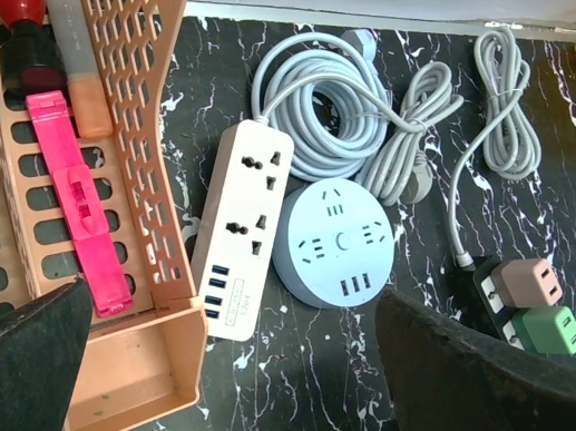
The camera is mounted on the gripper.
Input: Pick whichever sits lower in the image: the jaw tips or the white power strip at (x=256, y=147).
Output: the jaw tips
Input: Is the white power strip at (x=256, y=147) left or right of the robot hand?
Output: right
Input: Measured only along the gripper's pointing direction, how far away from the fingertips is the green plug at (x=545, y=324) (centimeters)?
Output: 13.5
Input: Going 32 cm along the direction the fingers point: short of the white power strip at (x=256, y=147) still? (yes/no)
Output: no
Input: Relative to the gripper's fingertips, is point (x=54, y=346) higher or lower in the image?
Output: lower
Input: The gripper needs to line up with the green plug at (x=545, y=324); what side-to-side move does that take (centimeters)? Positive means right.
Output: 28.6
